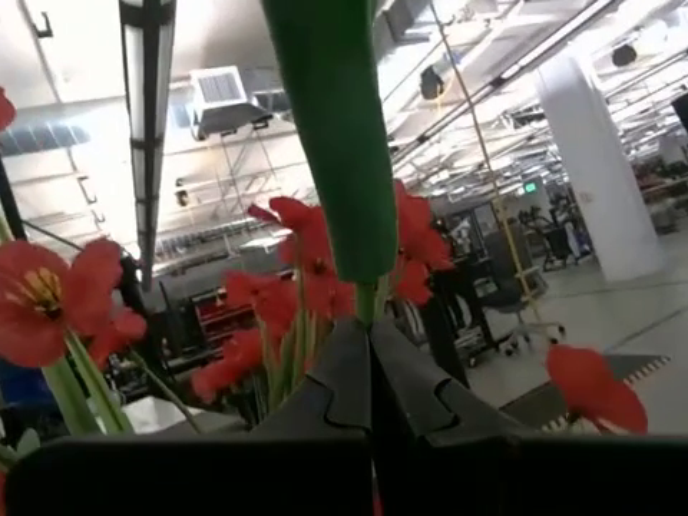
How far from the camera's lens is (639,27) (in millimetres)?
4659

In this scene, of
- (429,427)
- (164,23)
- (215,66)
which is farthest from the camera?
(215,66)

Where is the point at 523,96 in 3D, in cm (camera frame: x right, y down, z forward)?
(188.4, -169.4, 493.6)

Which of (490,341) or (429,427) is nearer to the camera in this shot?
(429,427)

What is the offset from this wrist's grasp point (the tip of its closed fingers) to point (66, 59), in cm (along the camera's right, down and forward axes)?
(-172.8, -125.0, 265.3)

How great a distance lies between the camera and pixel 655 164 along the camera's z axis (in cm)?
500.5

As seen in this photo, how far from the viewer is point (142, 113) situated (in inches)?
95.24

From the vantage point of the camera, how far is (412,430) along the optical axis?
6.5cm

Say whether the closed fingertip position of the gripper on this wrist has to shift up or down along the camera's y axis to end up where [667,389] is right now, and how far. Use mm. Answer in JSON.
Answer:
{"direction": "down", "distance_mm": 745}

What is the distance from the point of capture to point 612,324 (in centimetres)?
405.9

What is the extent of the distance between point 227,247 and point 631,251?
4.101 meters

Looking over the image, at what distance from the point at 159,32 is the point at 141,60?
0.755 ft

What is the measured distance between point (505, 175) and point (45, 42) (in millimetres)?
4382

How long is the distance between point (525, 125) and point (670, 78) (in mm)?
1410

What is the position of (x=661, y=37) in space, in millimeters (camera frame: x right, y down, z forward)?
(3110, -2160, 4651)

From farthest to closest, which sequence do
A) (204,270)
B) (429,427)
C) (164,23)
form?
1. (204,270)
2. (164,23)
3. (429,427)

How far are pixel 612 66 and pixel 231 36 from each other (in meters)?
3.889

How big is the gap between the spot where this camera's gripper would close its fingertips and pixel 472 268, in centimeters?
464.7

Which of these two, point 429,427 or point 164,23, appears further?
point 164,23

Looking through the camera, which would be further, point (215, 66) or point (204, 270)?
point (204, 270)

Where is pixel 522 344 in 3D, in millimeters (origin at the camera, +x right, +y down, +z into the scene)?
(1653, 809, 4366)

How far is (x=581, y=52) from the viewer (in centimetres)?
449.2

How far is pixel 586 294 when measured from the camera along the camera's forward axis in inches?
202.36

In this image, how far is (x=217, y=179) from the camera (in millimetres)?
4705

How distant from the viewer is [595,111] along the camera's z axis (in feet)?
14.856

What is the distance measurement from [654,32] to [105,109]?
16.694 ft

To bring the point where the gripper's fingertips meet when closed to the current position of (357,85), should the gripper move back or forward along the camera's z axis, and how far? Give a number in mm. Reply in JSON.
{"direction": "back", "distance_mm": 27}
